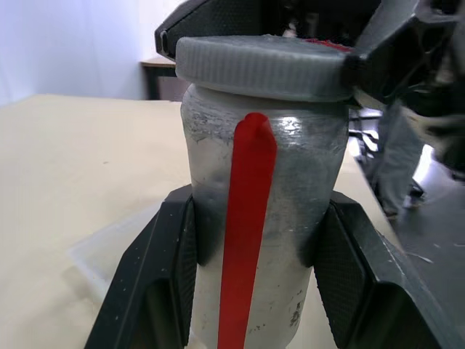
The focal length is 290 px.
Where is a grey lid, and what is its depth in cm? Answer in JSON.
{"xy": [267, 65], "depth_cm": 5.8}
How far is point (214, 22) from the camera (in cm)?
8.3
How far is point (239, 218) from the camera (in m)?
0.071
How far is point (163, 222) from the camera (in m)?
0.072
